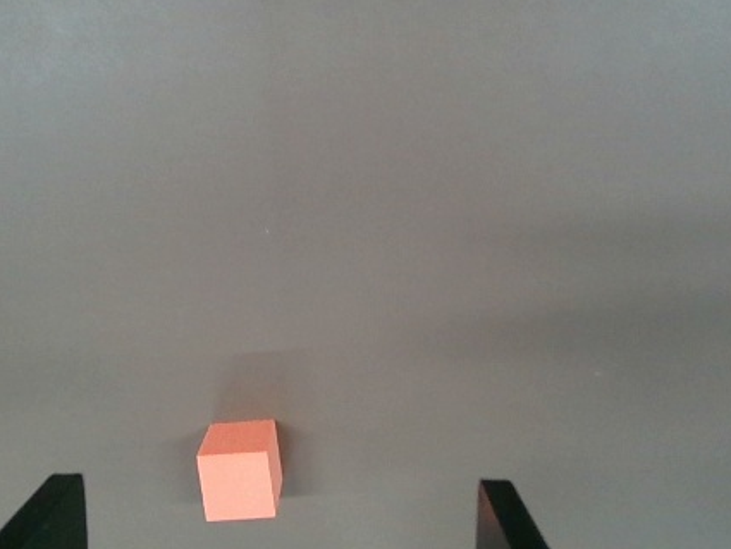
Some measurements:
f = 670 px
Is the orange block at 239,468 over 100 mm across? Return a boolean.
false

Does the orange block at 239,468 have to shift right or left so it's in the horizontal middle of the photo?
right

